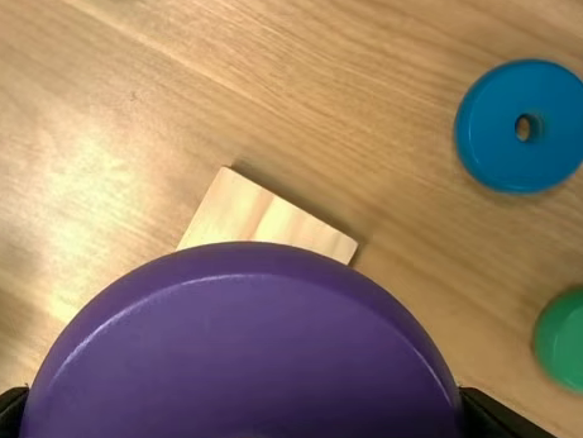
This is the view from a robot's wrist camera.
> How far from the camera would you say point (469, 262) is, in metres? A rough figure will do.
about 0.28 metres
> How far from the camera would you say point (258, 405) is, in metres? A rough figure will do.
about 0.08 metres
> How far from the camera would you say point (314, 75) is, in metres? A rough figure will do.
about 0.27 metres
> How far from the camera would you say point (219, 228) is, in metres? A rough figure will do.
about 0.26 metres
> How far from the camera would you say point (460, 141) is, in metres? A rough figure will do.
about 0.26 metres
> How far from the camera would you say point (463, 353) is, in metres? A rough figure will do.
about 0.29 metres
